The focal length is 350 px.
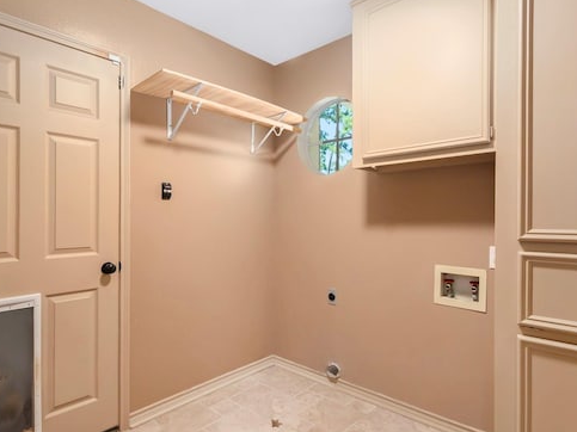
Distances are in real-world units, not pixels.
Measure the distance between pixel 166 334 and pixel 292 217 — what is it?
1.35 meters

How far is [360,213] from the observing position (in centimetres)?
253

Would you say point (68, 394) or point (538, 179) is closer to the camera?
point (538, 179)

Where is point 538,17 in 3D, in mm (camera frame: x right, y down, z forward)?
(952, -760, 1420)

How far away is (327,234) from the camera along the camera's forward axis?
2714 millimetres

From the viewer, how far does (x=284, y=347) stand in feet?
9.74

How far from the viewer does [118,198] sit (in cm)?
199

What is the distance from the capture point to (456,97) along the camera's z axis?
1.79 meters

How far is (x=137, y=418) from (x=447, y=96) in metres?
2.55

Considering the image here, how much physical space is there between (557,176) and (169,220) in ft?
6.67

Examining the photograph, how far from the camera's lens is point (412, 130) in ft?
6.36

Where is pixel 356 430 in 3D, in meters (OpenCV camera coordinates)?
(0.41, 1.31, 2.08)

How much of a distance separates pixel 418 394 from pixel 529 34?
2.03 m

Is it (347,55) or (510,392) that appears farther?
(347,55)

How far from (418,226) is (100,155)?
6.46 ft

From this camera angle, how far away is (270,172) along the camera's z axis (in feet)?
9.93

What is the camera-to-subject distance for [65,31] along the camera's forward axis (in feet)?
5.95

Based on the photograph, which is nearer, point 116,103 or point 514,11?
point 514,11

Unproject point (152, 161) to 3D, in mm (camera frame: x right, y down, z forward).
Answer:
(-877, -345, 2180)

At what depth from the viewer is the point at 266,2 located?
220 centimetres

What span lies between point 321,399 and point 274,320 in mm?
810

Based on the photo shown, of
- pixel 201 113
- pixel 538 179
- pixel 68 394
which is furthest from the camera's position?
pixel 201 113

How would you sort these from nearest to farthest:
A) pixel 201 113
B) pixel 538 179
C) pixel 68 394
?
pixel 538 179 < pixel 68 394 < pixel 201 113
